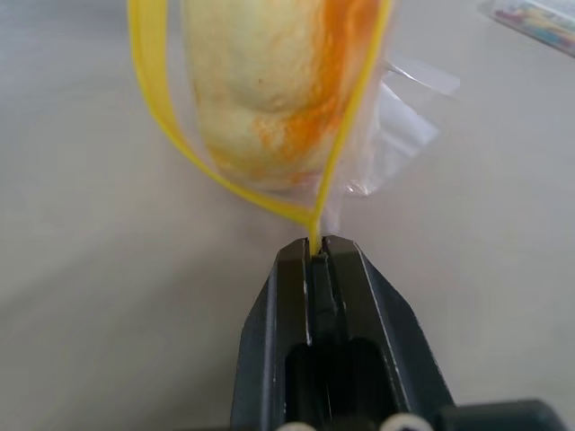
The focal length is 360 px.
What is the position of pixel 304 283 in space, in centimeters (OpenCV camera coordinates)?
(0.4, 1.4, 7.1)

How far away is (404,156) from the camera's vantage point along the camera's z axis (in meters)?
0.143

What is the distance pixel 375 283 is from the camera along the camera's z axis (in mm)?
70

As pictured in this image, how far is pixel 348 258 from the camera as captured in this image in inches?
2.96

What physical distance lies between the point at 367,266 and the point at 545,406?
1.38 inches

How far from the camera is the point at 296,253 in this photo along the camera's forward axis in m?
0.080

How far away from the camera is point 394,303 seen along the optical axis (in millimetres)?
66

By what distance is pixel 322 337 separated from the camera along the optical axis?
0.217ft

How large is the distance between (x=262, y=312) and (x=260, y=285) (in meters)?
0.029

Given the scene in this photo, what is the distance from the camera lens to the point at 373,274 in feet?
0.235

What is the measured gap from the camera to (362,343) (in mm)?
60

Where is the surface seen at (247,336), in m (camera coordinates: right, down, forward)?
(-0.007, 0.022, 0.065)

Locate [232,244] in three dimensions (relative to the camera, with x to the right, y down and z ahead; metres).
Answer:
(-0.015, 0.009, 0.103)

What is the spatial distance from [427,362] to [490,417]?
12 mm

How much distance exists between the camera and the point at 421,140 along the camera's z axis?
154mm
